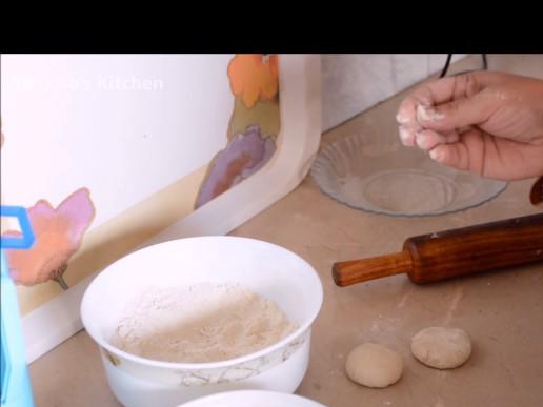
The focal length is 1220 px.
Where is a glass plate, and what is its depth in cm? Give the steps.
Position in the image: (396, 178)
Edges: (316, 161), (497, 195)
Span in the image = √((497 - 316)² + (195 - 161)²) = 184 px
Physical span ≈ 21.6 cm
Depth = focal length · physical span / span in the image = 1220 · 21.6 / 184 = 143.2 cm
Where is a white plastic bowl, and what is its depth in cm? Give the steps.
Position in the image: (190, 269)
Edges: (94, 339), (321, 297)
Span in the image = √((321 - 94)² + (339 - 297)²) = 231 px
Physical span ≈ 20.4 cm
Depth = focal length · physical span / span in the image = 1220 · 20.4 / 231 = 107.7 cm
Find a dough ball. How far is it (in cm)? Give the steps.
Position in the image: (441, 347)
Edges: (411, 345), (471, 349)
Span in the image = √((471 - 411)² + (349 - 345)²) = 60 px
Physical span ≈ 5.5 cm
Depth = focal length · physical span / span in the image = 1220 · 5.5 / 60 = 111.8 cm
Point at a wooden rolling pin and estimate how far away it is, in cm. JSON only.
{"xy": [474, 250], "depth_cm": 122.6}
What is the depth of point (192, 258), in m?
1.13
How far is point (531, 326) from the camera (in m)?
1.18
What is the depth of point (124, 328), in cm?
107.5
